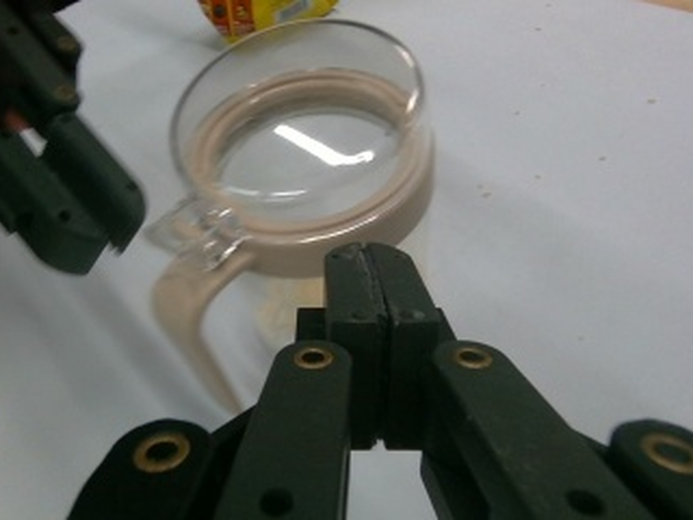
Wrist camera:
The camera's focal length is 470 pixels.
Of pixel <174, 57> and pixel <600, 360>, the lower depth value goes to pixel <600, 360>.
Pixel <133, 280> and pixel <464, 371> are 8.6 inches apart.
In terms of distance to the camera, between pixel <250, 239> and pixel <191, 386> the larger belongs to pixel <191, 386>.
